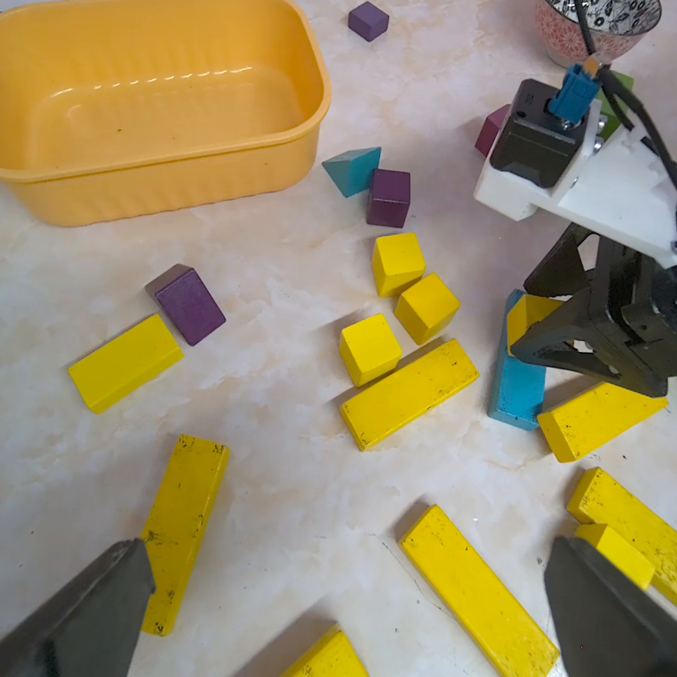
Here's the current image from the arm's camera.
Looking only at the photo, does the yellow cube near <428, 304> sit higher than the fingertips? Yes
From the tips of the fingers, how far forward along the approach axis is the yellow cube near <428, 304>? 20.1 centimetres
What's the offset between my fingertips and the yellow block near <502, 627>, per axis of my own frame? Right by 8.3 centimetres, down by 15.1 centimetres, forward by 7.4 centimetres
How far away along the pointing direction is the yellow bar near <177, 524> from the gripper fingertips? 10.2 centimetres
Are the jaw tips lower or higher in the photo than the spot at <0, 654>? Higher
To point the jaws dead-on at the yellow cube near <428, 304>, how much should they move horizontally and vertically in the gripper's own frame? Right by 5.6 centimetres, down by 3.5 centimetres
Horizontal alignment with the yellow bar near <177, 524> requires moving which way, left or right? Left
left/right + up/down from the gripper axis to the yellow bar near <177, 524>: Left by 9.1 centimetres, down by 11.2 centimetres
